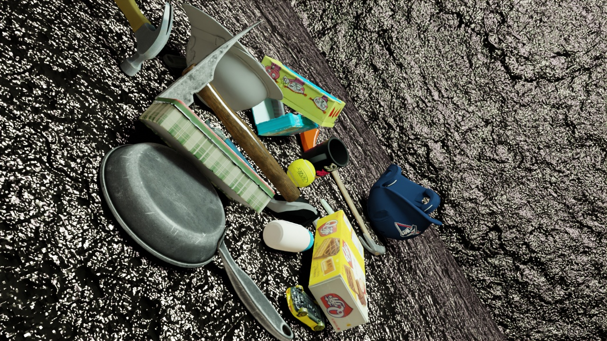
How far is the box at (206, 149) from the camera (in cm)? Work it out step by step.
Edges: (152, 103), (267, 203)
Actual size ≈ 22.4 cm
Size in pixels = √((267 − 152)² + (203 − 103)²) = 152 px
Focal length ≈ 440 px
Depth = focal length × actual size / size in pixels = 440 × 22.4 / 152 = 64.8 cm
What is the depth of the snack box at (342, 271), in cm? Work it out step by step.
Edges: (332, 212), (341, 331)
Actual size ≈ 22.5 cm
Size in pixels = √((341 − 332)² + (331 − 212)²) = 119 px
Depth = focal length × actual size / size in pixels = 440 × 22.5 / 119 = 83.2 cm
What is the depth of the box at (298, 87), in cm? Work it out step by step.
Edges: (261, 63), (340, 113)
Actual size ≈ 23.5 cm
Size in pixels = √((340 − 261)² + (113 − 63)²) = 93 px
Depth = focal length × actual size / size in pixels = 440 × 23.5 / 93 = 111.2 cm
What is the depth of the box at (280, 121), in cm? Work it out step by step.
Edges: (255, 124), (318, 124)
Actual size ≈ 15.7 cm
Size in pixels = 318 − 255 = 63 px
Depth = focal length × actual size / size in pixels = 440 × 15.7 / 63 = 109.7 cm
